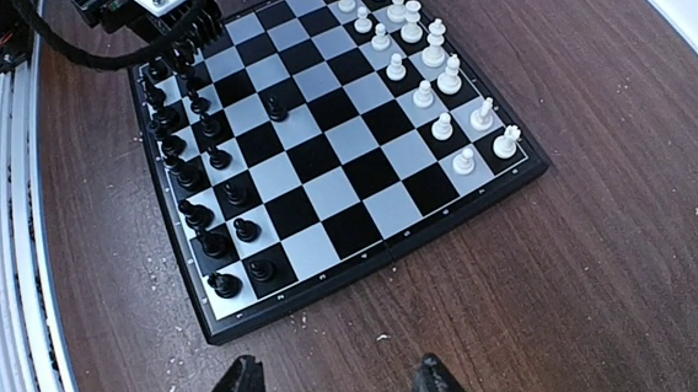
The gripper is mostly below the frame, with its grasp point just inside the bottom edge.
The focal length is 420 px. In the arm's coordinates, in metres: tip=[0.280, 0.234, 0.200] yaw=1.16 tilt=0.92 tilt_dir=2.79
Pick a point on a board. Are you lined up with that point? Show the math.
Board: pixel (352, 184)
Going straight down, the gripper lands at: (358, 366)
Error right in the picture ≈ 0.000 m
Error up in the picture ≈ 0.128 m
Picture right, in the arm's axes = (cos(yaw), sin(yaw)) = (cos(1.16), sin(1.16)) = (0.399, 0.917)
Picture up, in the arm's axes = (-sin(yaw), cos(yaw)) = (-0.917, 0.399)
Move = error right × picture right + error up × picture up = 0.000 × (0.399, 0.917) + 0.128 × (-0.917, 0.399) = (-0.117, 0.051) m
Target = tip + move = (0.280, 0.234) + (-0.117, 0.051) = (0.163, 0.285) m
Distance to move = √((-0.117)² + 0.051²) = 0.128 m
Lined up (within 0.02 m)? 0.128 ≥ 0.02, so no
